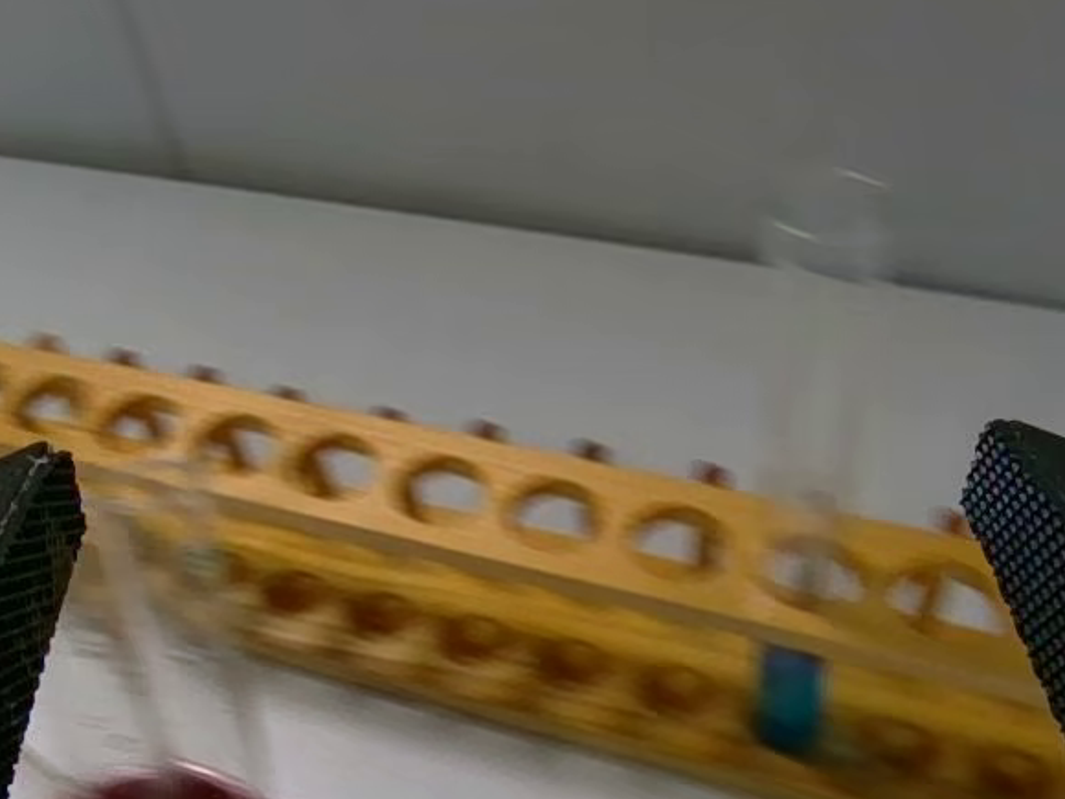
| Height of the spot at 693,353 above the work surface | 0.0cm |
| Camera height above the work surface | 31.1cm |
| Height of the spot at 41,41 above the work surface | 6.5cm |
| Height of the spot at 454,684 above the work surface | 1.6cm |
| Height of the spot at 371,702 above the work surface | 0.0cm |
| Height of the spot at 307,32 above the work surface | 8.0cm |
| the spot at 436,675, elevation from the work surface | 1.6cm |
